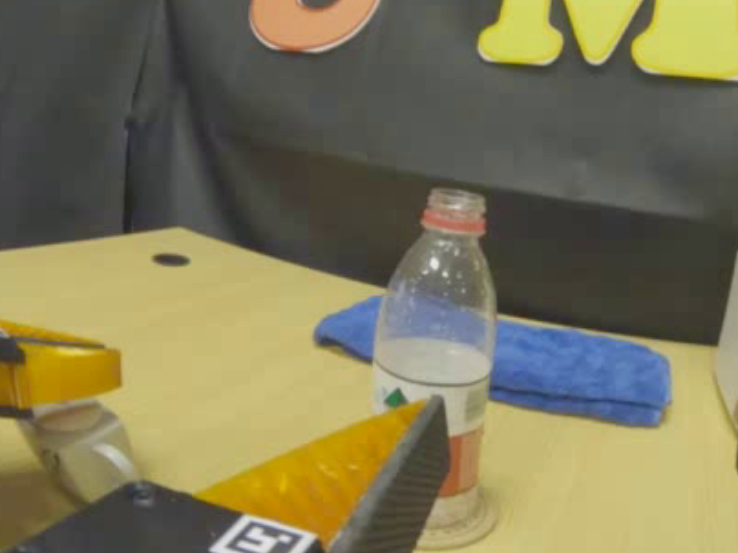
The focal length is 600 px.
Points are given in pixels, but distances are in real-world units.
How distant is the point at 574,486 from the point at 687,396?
0.679 ft

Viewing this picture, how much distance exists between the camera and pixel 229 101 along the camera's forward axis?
3.317 ft

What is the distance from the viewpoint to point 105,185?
1.166 meters

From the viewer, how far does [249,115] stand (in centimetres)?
98.0

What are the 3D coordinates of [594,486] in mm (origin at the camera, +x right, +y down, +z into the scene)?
(140, 174, 373)

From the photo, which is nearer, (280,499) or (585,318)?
(280,499)

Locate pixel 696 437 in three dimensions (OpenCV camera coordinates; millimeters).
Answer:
(254, 167, 425)

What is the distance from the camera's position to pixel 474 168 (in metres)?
0.721

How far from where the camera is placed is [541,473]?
394 mm

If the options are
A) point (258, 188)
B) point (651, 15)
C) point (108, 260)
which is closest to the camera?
point (651, 15)

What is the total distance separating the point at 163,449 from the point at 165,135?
92.2cm

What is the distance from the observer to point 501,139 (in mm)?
691

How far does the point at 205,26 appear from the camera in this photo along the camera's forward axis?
3.433ft

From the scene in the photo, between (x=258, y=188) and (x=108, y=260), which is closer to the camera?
(x=108, y=260)

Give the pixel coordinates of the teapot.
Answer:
(88, 444)

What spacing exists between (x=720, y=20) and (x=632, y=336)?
1.456ft

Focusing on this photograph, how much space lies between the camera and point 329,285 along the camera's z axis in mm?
835

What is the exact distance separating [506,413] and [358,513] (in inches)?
15.97
